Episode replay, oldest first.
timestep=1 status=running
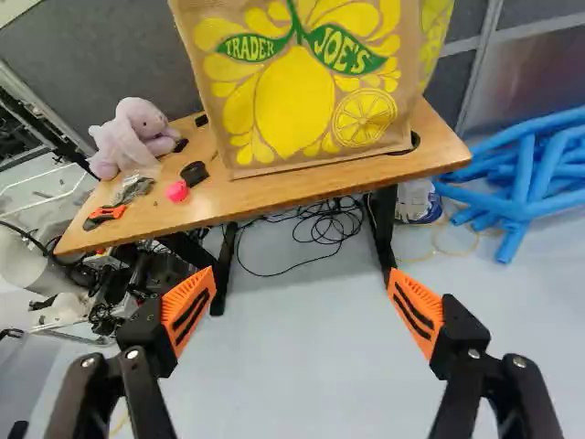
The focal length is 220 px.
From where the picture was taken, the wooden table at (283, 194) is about 18.7 inches away.
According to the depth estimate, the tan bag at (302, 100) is 17.2 inches from the camera.
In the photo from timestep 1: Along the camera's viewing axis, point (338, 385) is 31.8 inches out.
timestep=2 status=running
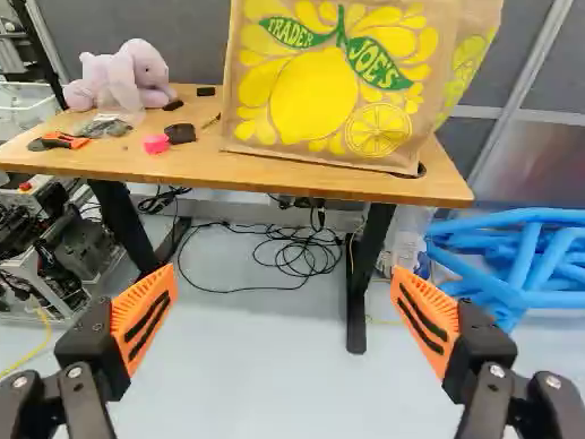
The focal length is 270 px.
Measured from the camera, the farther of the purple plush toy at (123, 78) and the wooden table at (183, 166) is the purple plush toy.
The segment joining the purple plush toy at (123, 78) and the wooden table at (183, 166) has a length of 14.0 inches.
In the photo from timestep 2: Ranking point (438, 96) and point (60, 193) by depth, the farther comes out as point (60, 193).
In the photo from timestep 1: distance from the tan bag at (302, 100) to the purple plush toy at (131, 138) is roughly 20.7 inches
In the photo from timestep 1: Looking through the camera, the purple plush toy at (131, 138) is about 24.6 inches away.
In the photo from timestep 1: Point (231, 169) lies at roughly 20.9 inches from the camera.
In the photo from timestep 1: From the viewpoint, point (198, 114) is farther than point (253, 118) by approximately 16.2 inches.
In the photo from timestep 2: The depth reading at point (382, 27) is 18.8 inches.
